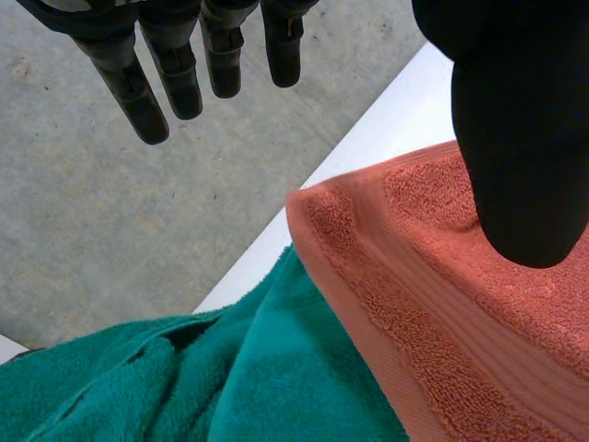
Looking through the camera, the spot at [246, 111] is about 0.586m away.
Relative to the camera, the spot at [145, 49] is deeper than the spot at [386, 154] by 0.072m.
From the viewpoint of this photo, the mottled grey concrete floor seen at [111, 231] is 0.556m away.
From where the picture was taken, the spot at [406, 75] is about 0.617m away.
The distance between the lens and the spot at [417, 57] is 0.637m.
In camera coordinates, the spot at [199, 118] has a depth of 0.566m.
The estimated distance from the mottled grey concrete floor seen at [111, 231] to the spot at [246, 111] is 0.283m.
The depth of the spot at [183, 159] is 0.570m.
